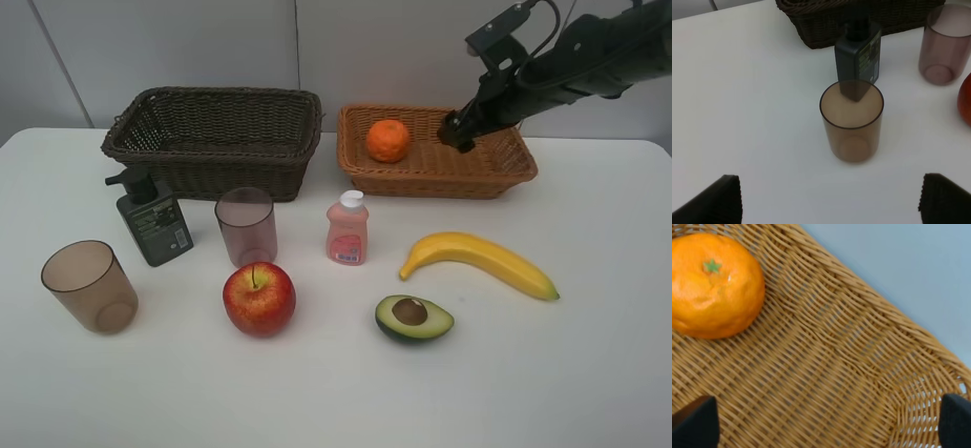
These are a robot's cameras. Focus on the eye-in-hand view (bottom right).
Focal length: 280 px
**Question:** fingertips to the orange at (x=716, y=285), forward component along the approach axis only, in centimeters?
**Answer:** 8.3 centimeters

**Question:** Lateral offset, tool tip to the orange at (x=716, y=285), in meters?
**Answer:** Left 0.072 meters

